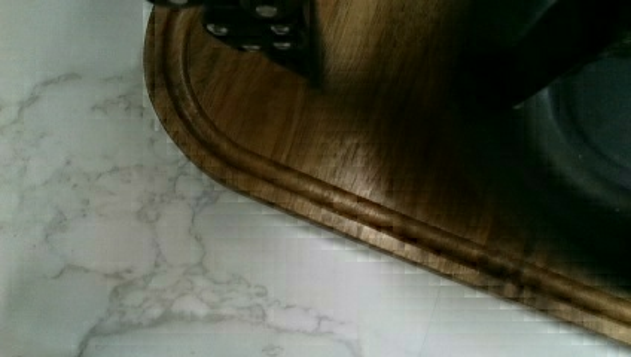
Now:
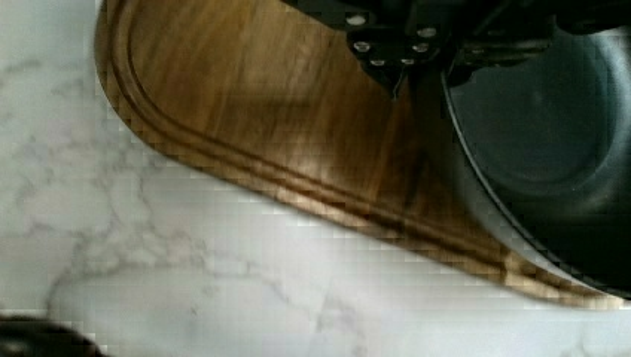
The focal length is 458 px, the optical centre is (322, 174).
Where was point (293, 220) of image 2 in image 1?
[373, 265]
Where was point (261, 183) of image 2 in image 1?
[338, 220]
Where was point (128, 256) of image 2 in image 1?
[174, 304]
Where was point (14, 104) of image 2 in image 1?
[48, 122]
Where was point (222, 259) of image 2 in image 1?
[287, 311]
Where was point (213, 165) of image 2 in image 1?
[281, 197]
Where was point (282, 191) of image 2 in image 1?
[364, 229]
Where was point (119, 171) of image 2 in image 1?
[168, 202]
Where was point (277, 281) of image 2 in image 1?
[354, 341]
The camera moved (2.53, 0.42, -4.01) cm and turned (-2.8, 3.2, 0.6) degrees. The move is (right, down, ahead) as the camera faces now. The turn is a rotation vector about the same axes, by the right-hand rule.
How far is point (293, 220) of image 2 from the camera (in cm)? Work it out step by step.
In image 1: (373, 265)
Lens distortion: small
Without the rotation = (373, 265) rotated by (2.8, -3.2, -0.6) degrees = (348, 241)
Shift in x = 348 − 293 = 55 px
Pixels from centre = 348 − 322 = 26 px
Depth = (focal length × move right − pixels from centre × move ahead) ÷ shift = (458 × 2.53 − 26 × (-4.01)) ÷ 55 = (1158.74 − (-104.26)) ÷ 55 = 1263 ÷ 55 = 23.0 cm
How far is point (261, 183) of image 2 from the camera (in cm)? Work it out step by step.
In image 1: (338, 220)
Lens distortion: small
Without the rotation = (338, 220) rotated by (2.8, -3.2, -0.6) degrees = (313, 197)
Shift in x = 313 − 261 = 52 px
Pixels from centre = 313 − 322 = -9 px
Depth = (focal length × move right − pixels from centre × move ahead) ÷ shift = (458 × 2.53 − (-9) × (-4.01)) ÷ 52 = (1158.74 − 36.09) ÷ 52 = 1122.65 ÷ 52 = 21.6 cm
